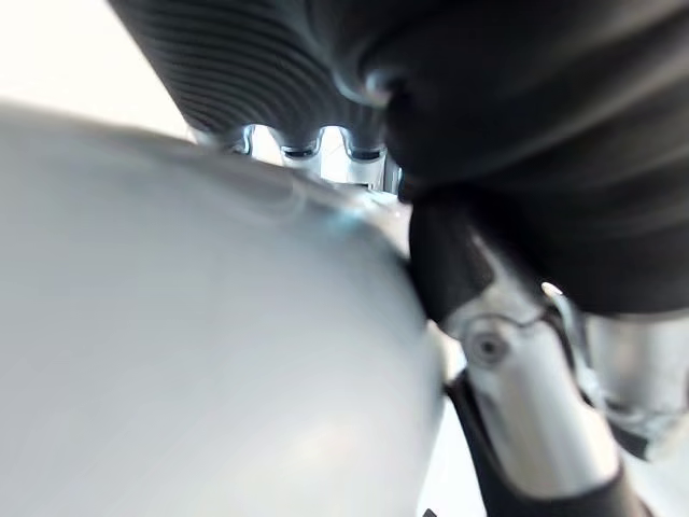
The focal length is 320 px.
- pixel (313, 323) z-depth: 0.061 metres
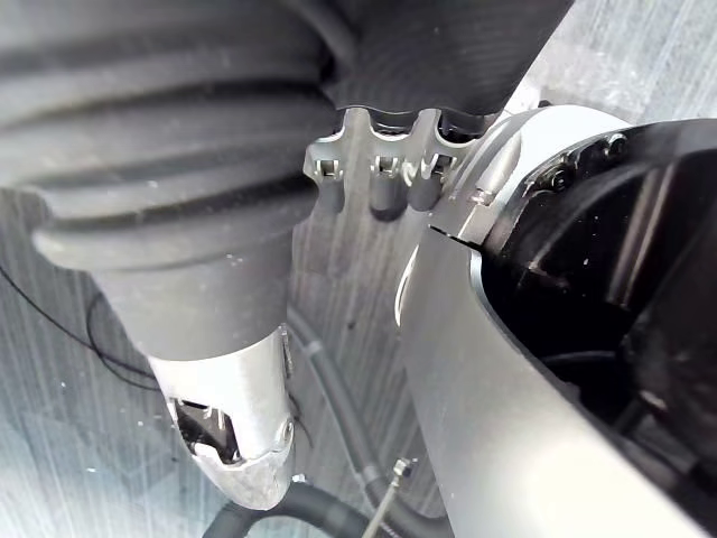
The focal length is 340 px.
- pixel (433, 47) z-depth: 0.069 metres
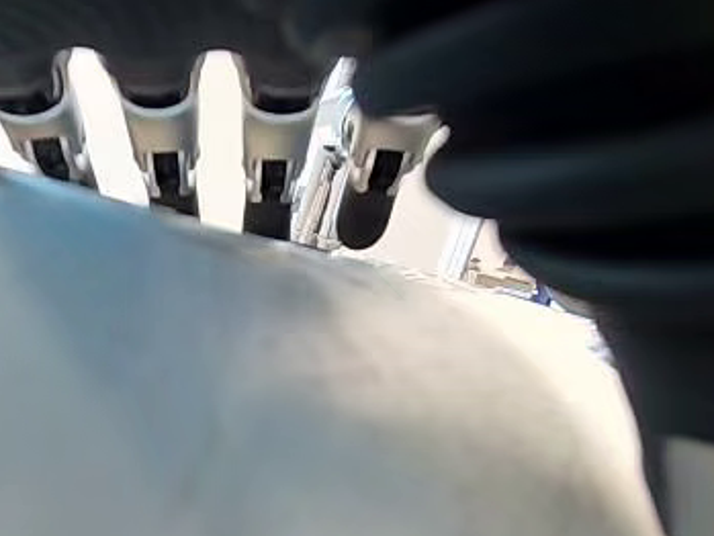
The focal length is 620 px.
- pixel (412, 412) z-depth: 0.098 metres
